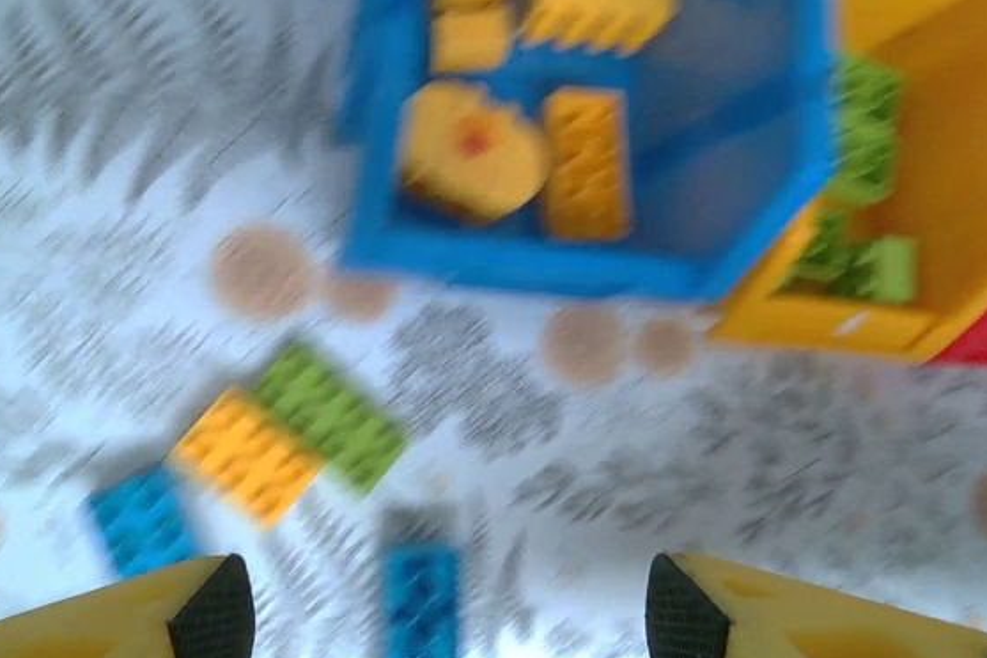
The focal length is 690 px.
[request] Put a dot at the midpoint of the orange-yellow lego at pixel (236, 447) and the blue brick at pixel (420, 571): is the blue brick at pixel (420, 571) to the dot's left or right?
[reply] right
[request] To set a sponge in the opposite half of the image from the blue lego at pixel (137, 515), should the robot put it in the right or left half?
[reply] right
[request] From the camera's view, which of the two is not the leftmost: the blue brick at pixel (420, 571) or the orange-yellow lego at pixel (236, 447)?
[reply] the blue brick
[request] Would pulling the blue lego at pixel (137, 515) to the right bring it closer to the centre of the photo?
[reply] yes
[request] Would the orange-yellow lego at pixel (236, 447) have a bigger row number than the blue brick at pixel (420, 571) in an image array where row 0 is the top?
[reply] no
